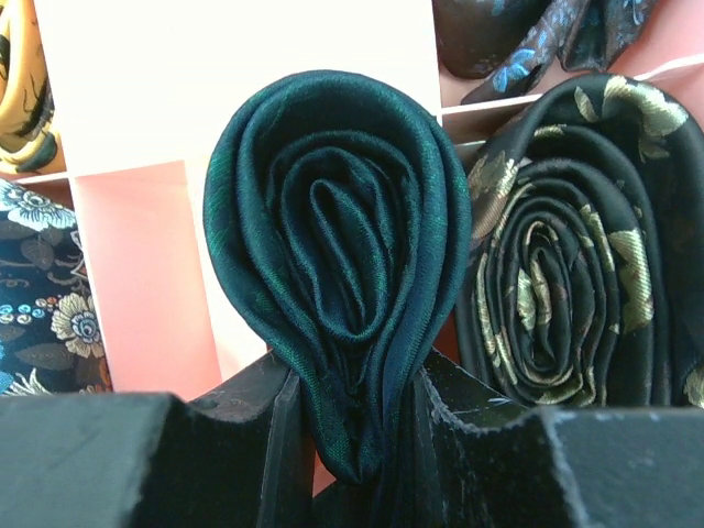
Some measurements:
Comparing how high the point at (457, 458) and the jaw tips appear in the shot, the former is lower.
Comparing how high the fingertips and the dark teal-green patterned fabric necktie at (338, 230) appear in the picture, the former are lower.
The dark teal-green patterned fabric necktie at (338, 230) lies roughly 5.1cm from the fingertips.
